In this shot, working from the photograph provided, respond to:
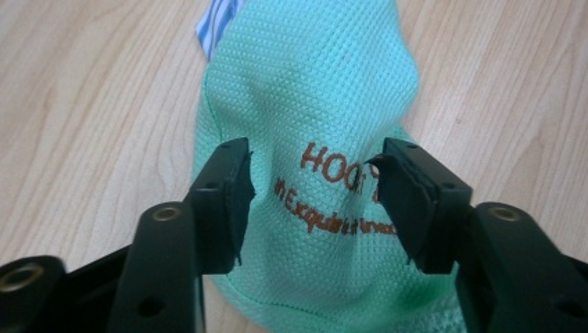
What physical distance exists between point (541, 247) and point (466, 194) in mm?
18

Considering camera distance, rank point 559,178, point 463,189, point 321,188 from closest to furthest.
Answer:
point 463,189 → point 321,188 → point 559,178

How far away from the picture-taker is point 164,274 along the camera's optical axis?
0.055 metres

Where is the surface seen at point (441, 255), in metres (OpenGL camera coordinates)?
(0.039, -0.023, -0.078)

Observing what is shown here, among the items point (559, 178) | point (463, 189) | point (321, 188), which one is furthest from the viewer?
point (559, 178)

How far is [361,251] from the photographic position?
4.05 inches

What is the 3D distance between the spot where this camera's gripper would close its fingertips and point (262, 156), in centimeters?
2.2

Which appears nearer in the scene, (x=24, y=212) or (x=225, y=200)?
(x=225, y=200)

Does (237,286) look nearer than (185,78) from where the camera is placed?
Yes

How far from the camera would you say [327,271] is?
0.107m

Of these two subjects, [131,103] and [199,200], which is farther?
[131,103]

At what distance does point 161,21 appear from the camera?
160 mm

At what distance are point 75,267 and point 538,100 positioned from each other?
237 mm

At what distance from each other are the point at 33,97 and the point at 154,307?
164mm

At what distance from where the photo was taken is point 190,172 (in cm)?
14.6

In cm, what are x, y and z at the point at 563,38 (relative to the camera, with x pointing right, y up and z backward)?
(13.6, 6.5, -15.1)

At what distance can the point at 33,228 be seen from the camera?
144 mm

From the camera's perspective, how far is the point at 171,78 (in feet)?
0.506

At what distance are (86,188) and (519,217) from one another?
172mm

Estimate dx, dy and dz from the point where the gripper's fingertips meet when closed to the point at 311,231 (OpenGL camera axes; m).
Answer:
(-0.004, -0.020, 0.010)

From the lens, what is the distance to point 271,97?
0.355ft

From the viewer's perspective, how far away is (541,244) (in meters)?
0.061

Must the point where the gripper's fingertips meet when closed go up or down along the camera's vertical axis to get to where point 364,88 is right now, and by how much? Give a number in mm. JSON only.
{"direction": "up", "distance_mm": 29}

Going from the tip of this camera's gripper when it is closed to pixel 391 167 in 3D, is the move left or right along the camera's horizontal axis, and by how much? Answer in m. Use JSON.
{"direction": "right", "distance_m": 0.021}

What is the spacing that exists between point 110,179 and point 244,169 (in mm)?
93

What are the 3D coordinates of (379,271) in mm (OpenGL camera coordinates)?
(29, -36, -102)

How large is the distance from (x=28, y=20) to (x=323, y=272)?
0.661 ft
